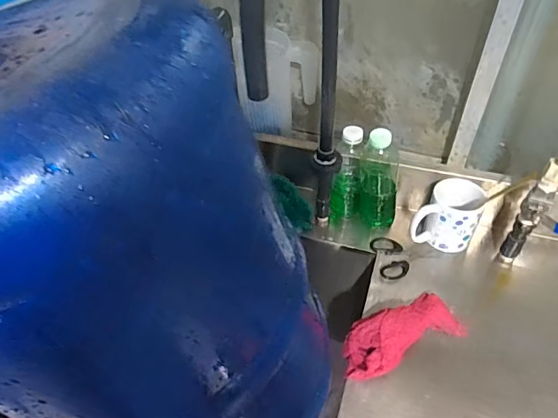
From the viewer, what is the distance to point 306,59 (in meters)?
0.77

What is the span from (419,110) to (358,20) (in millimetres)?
201

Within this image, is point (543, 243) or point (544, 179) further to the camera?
point (543, 243)

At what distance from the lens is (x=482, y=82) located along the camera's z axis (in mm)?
679

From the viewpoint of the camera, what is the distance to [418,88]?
77.4 cm

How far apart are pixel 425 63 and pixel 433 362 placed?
484mm

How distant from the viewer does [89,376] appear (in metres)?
0.35

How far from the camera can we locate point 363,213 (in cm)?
77.8

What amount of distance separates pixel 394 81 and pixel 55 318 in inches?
26.60

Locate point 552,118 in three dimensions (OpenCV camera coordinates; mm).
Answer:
(452, -151, 715)

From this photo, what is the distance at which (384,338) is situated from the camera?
0.59 meters

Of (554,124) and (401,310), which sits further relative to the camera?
(554,124)

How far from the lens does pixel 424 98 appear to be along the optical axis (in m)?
0.78

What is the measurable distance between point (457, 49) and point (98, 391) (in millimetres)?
694

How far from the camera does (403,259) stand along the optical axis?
2.349 feet

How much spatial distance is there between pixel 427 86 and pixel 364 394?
0.52 meters

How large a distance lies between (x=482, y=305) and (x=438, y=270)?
0.10 metres

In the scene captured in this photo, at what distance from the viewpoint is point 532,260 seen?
0.73 meters

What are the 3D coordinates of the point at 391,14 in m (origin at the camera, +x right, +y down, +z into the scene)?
(0.181, -0.314, 0.696)

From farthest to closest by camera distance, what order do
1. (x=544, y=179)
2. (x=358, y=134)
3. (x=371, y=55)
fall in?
(x=371, y=55) > (x=358, y=134) > (x=544, y=179)

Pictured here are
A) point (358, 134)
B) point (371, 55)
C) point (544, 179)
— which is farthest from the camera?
point (371, 55)

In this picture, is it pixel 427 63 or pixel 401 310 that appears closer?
pixel 401 310

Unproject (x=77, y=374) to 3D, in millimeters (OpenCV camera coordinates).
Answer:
(-157, 129, 338)
